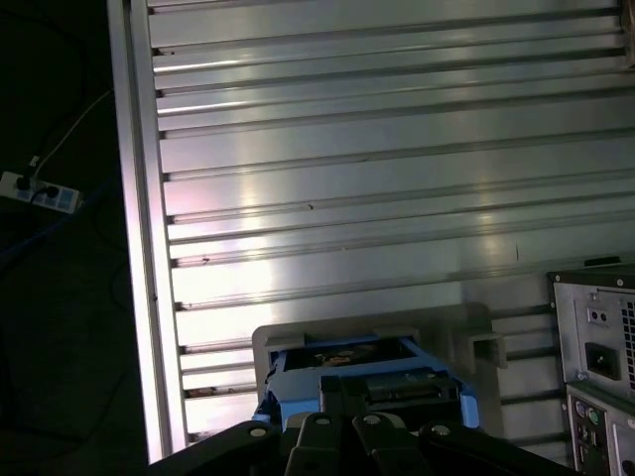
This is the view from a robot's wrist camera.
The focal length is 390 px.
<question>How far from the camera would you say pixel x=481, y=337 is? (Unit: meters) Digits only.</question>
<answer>0.317</answer>
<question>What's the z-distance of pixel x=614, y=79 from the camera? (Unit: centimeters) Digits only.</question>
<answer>37.3</answer>
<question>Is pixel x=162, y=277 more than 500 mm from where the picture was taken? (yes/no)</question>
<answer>No</answer>
